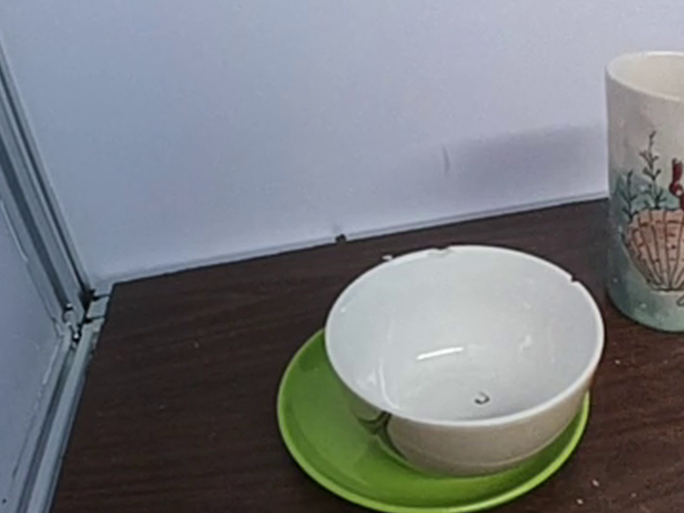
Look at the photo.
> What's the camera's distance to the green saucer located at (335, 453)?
about 0.28 m
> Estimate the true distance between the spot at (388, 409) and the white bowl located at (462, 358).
about 0.10 m
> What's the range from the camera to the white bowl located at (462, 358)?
about 0.31 m
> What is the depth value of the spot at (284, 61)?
about 0.43 m
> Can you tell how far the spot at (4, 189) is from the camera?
about 0.42 m
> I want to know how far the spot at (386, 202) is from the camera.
about 0.50 m
